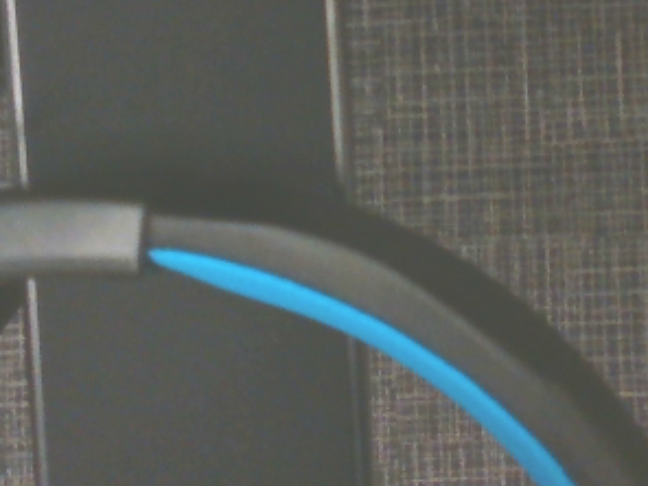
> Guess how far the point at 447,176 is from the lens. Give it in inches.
Looks like 31.3 in.
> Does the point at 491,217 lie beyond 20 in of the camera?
Yes
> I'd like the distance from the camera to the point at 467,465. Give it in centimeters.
Approximately 81.0 cm.
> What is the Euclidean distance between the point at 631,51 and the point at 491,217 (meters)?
Somewhere around 0.130 m.
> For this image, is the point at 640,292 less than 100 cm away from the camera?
Yes
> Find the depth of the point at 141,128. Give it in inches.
Estimated at 5.9 in.
